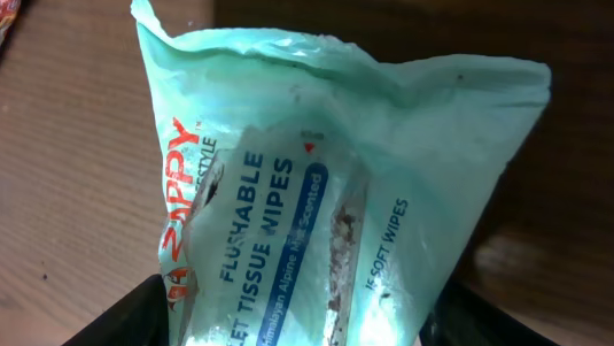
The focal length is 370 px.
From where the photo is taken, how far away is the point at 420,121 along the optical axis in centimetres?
7.3

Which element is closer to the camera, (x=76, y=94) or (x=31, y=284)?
(x=76, y=94)

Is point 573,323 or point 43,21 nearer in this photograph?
point 573,323

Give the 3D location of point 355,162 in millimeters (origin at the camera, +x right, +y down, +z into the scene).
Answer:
(9, -2, 73)

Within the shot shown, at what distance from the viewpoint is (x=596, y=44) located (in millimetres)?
70

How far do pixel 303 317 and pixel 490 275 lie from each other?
0.05 metres

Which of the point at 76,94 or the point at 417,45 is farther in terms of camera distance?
the point at 76,94

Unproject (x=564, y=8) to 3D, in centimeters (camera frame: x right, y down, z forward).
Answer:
(4.7, -3.0, 7.0)

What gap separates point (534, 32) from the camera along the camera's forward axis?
0.237ft

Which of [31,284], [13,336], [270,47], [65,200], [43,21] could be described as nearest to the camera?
[270,47]

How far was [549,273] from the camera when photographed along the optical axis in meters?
0.09

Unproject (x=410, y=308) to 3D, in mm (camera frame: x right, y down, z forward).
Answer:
(21, 27, 77)

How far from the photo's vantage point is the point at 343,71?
0.07 metres

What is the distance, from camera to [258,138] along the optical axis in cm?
7.0

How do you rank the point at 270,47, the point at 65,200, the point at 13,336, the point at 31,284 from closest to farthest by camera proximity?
the point at 270,47 < the point at 65,200 < the point at 31,284 < the point at 13,336

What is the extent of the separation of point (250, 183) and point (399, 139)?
30mm

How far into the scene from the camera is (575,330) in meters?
0.09

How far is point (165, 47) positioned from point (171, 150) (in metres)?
0.02

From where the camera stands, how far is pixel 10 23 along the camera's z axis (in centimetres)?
11.7

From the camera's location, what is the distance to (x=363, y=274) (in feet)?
0.25

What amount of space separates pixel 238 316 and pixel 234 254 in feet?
0.04

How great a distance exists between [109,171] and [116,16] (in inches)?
2.03

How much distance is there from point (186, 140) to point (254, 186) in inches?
0.78
